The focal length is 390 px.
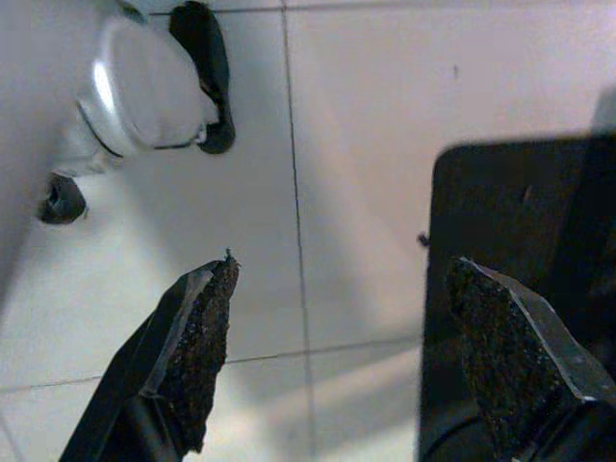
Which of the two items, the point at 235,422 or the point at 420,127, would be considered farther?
the point at 235,422

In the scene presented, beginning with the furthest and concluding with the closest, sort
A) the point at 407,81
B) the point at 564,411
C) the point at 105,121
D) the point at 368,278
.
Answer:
1. the point at 368,278
2. the point at 407,81
3. the point at 105,121
4. the point at 564,411

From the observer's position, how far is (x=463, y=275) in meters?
0.103

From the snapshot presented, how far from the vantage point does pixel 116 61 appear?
18.3cm

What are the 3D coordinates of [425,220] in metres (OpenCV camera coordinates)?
(0.201, -0.009, 0.661)

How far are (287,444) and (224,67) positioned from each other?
751mm

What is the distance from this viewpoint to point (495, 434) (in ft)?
0.266

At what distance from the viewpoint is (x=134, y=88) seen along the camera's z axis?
0.198 metres

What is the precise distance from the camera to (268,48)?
555 mm

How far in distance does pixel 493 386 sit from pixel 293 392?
2.519 feet

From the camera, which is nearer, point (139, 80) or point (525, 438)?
point (525, 438)

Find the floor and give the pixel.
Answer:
[366,144]

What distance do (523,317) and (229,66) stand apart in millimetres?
565

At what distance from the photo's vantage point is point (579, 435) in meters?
0.066

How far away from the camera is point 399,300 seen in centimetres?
72.3

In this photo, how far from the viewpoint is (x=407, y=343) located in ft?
2.497

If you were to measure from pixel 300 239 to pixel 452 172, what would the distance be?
27.2cm

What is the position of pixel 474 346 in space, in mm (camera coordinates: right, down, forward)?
(40, 29, 93)
